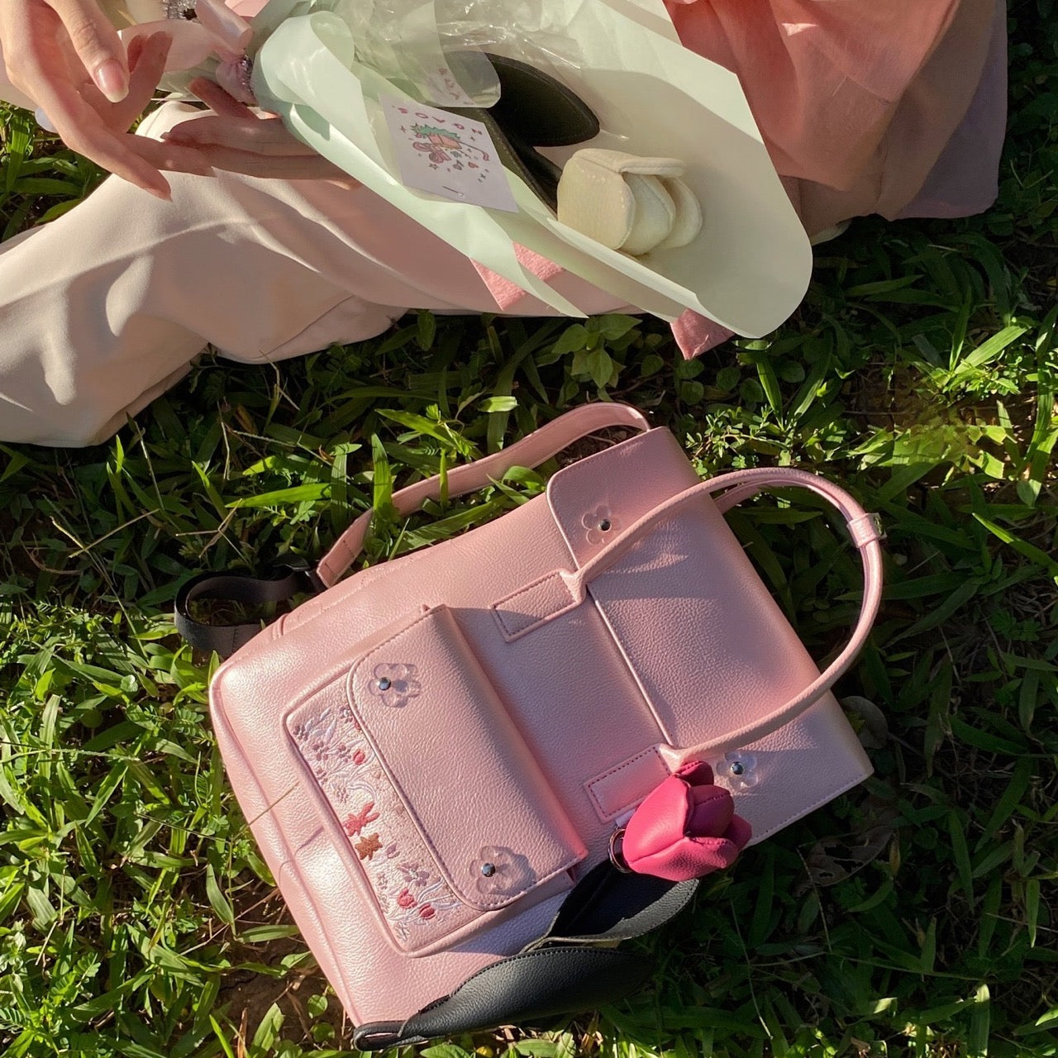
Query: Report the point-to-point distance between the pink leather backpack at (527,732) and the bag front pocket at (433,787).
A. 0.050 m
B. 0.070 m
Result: B.
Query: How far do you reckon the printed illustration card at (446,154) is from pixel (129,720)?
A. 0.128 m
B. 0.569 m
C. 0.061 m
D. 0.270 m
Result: B.
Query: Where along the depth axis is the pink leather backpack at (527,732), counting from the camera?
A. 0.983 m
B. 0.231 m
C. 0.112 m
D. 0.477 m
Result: A.
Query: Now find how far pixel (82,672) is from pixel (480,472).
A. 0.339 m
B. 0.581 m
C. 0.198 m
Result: A.
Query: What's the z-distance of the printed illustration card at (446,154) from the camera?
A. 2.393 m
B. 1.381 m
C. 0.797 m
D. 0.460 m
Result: C.
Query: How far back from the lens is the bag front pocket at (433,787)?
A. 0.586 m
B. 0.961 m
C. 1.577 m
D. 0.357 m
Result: B.
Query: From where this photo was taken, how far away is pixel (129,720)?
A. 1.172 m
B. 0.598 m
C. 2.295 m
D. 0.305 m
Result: A.
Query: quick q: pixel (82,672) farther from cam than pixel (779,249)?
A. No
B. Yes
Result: B.
